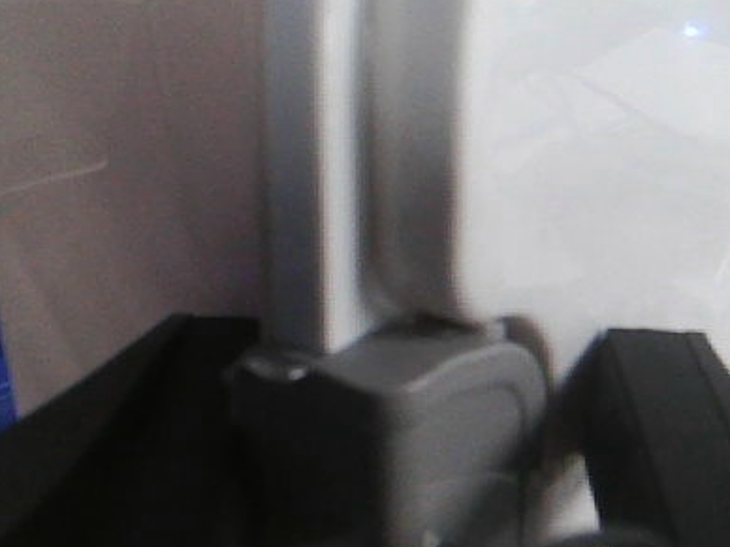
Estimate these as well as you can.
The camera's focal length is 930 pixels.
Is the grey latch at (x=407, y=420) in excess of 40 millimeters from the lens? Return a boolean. true
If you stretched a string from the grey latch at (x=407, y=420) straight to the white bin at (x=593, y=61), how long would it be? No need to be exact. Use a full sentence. The real-world distance between the grey latch at (x=407, y=420) and the white bin at (x=593, y=61) is approximately 46 millimeters.
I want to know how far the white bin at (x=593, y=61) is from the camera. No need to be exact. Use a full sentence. The white bin at (x=593, y=61) lies at roughly 103 millimeters from the camera.
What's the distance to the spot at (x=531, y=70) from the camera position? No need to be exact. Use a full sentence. From where the picture was taken, the spot at (x=531, y=70) is about 94 millimeters away.
